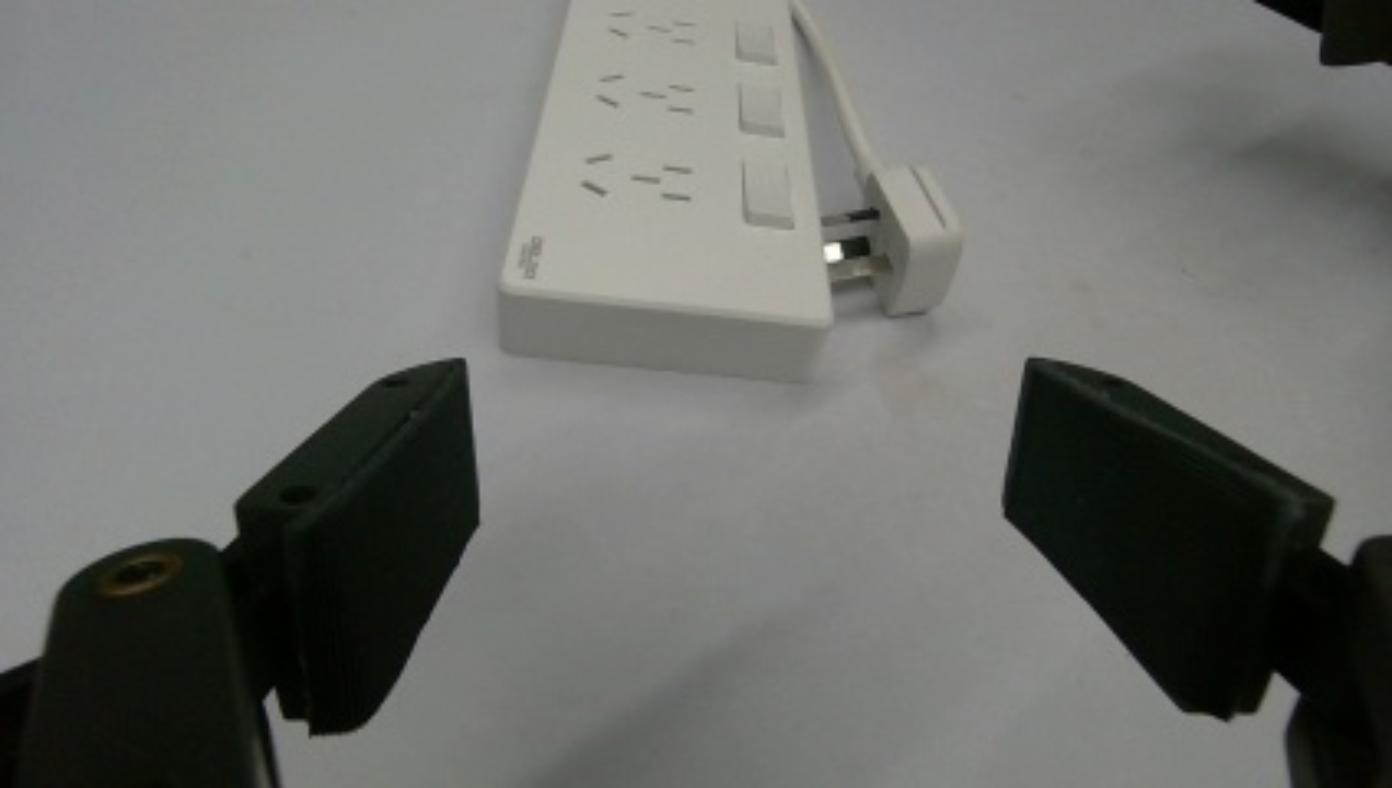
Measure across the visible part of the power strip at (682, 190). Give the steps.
True size ≈ 8.3 cm
Opposite edges: (523, 190), (812, 190)
Size in the image = 812 − 523 = 289 px
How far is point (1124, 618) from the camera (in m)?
0.082
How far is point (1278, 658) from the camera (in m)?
0.068
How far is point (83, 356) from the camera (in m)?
0.175
